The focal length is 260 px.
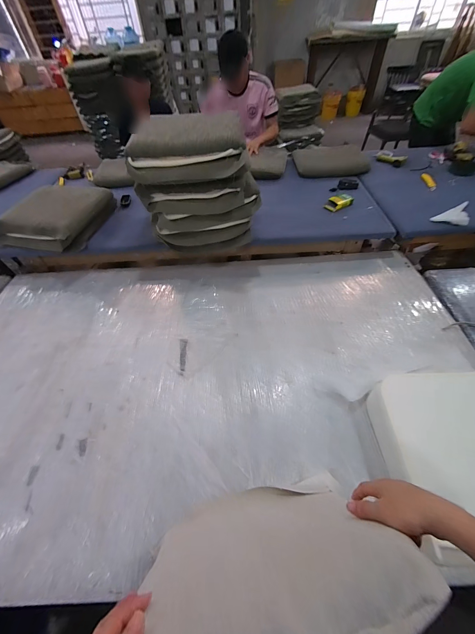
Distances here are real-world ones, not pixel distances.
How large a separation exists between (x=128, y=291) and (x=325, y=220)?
3.430 feet

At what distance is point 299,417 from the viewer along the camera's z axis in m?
0.831

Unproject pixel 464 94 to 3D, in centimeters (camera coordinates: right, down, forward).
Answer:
(142.4, -139.0, 163.8)

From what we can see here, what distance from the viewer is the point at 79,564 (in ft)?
2.086

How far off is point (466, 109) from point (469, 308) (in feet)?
5.077

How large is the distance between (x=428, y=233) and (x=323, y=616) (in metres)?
1.470

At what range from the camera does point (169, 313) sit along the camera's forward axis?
1.153m

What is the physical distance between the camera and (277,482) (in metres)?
0.723

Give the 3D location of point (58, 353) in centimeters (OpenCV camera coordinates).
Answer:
(-71.0, 14.5, 103.9)

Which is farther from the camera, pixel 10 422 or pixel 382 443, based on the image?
pixel 10 422

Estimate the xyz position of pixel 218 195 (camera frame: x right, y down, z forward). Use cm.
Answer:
(-7.5, -48.2, 103.7)

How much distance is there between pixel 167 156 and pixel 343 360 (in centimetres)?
97.3

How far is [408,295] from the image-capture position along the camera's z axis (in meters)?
1.145

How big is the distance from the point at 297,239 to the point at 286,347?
68.3 centimetres

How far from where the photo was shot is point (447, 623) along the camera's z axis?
1.016m

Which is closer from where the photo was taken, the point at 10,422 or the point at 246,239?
the point at 10,422

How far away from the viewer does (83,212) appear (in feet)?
4.120

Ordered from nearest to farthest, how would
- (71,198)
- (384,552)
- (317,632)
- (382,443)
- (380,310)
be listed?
1. (317,632)
2. (384,552)
3. (382,443)
4. (380,310)
5. (71,198)

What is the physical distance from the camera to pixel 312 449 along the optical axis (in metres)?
0.775

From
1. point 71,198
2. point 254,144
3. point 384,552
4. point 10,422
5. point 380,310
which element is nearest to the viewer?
point 384,552

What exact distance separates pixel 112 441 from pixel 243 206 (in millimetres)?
982

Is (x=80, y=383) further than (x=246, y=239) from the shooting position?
No

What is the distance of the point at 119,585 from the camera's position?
0.610m
